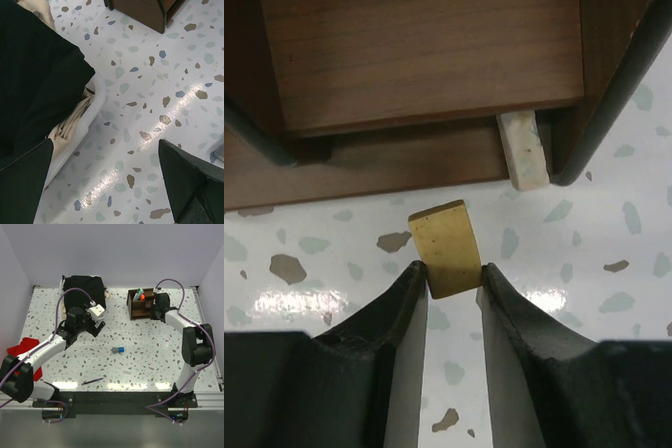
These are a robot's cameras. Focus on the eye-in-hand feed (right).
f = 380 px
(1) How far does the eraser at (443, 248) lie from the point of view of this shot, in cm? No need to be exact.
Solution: 14 cm
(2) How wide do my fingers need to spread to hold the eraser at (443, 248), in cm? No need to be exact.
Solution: 2 cm
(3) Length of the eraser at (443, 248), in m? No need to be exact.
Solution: 0.03 m
